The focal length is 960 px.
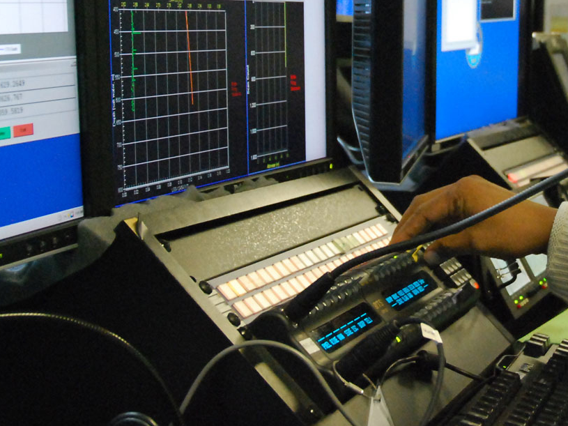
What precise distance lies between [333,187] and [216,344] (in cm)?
39

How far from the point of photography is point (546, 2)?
3984 mm

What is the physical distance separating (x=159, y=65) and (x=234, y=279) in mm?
213

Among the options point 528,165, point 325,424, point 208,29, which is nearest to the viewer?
point 325,424

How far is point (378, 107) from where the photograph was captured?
1208 millimetres

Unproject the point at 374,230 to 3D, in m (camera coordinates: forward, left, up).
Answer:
(1.16, -0.11, -0.02)

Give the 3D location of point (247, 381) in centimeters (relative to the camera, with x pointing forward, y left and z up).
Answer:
(83, 3, -14)

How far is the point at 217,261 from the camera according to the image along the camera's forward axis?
938 mm

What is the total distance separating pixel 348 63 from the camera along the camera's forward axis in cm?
191

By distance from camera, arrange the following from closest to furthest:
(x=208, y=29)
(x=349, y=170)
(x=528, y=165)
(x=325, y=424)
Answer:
(x=325, y=424)
(x=208, y=29)
(x=349, y=170)
(x=528, y=165)

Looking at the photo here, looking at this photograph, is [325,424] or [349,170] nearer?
[325,424]

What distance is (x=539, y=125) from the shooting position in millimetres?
2039

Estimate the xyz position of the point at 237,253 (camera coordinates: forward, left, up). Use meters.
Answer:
(0.97, 0.04, -0.04)

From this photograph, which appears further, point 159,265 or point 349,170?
point 349,170

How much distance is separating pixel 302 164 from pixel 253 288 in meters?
0.27

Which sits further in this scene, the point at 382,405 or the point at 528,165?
the point at 528,165

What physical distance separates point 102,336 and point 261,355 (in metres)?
0.13

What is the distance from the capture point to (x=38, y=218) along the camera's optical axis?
840 mm

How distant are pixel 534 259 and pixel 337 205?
44 cm

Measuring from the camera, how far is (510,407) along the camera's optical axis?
940mm

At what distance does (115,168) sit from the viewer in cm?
90

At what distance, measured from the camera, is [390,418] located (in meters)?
0.88

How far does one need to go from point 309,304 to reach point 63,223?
23 centimetres
